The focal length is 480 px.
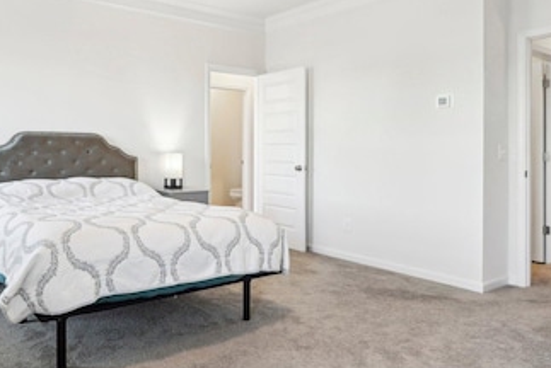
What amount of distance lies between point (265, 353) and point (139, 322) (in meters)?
0.90

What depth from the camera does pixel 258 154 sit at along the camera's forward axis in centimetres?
606

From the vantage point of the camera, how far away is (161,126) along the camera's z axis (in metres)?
5.16

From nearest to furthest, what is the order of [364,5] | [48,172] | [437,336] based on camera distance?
[437,336] → [48,172] → [364,5]

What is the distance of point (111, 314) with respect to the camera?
10.7 feet

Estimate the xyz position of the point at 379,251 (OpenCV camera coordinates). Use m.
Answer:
(0.97, 0.65, 5.06)

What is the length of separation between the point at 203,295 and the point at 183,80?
259 cm

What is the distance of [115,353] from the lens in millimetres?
2655

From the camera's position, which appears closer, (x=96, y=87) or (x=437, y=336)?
(x=437, y=336)

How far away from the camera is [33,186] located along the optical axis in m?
3.75

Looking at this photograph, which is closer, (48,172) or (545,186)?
(48,172)

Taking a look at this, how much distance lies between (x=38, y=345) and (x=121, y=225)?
880 millimetres

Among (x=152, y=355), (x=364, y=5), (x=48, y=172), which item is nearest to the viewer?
(x=152, y=355)

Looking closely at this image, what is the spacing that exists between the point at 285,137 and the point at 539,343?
3.23 m

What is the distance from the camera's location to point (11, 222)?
273 cm

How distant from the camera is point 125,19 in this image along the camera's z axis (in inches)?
189

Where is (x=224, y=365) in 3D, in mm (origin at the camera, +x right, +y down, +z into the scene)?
(-292, 967, 2618)

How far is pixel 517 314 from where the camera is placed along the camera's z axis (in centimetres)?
381

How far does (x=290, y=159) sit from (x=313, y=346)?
2991 mm

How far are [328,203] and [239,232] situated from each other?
8.30 ft

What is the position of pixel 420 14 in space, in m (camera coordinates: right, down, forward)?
(1.27, -1.56, 4.65)

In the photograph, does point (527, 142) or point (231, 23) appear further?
point (231, 23)

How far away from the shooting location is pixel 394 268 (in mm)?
4924
